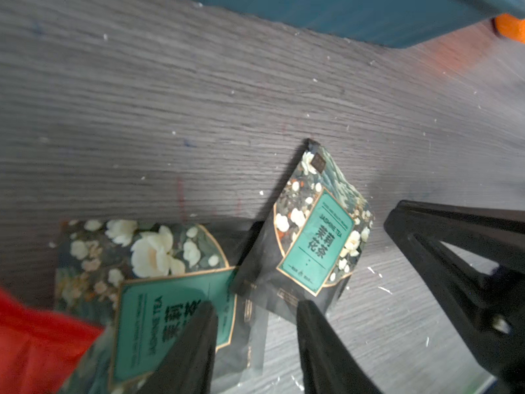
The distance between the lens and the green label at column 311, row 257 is 4.9 in.
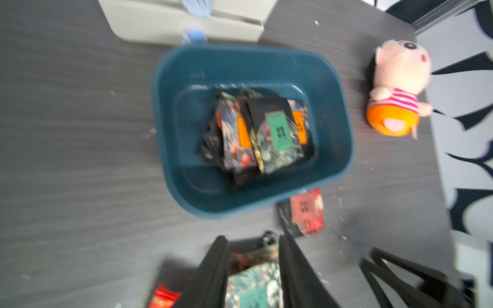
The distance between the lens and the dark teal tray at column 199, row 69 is 8.1 in.
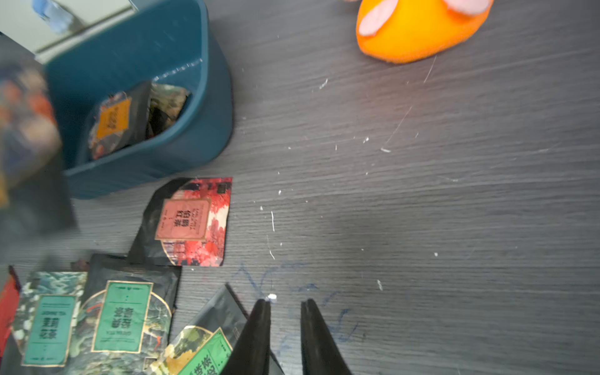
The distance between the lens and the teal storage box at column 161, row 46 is 9.6 in.
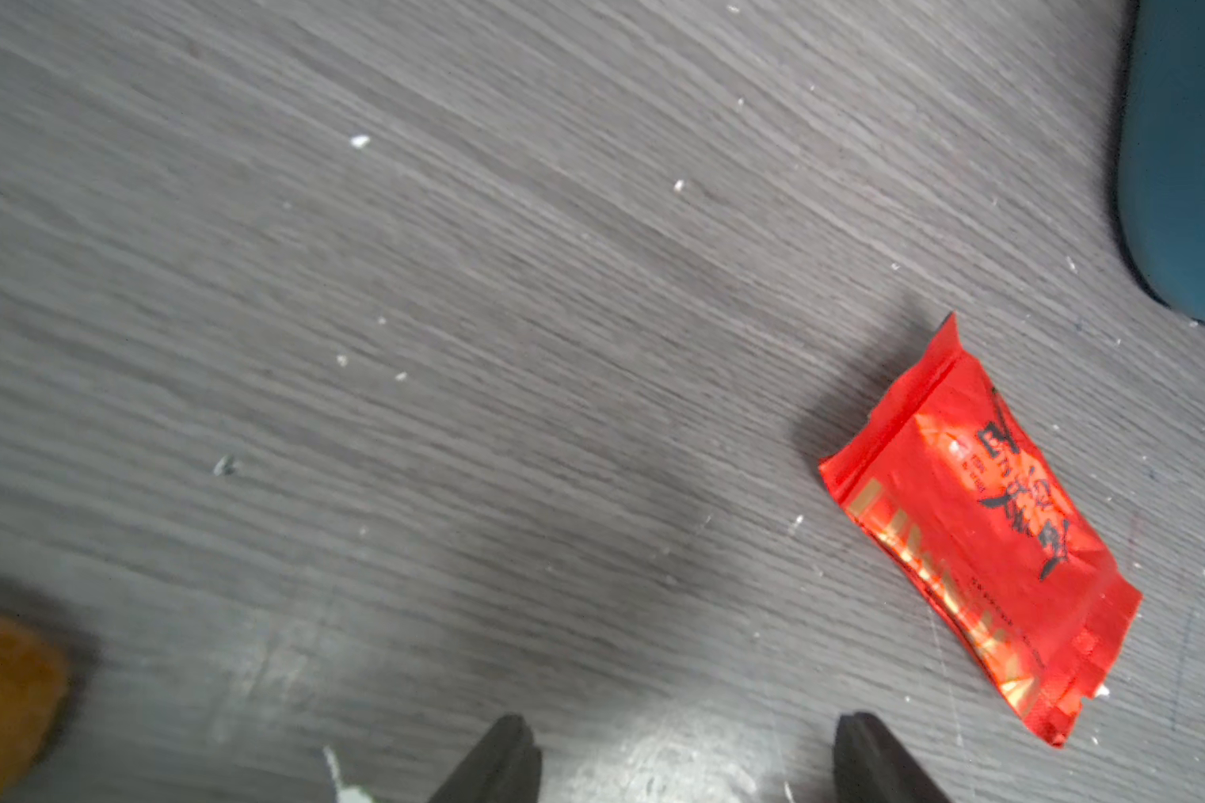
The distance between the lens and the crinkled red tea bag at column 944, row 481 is 5.1 in.
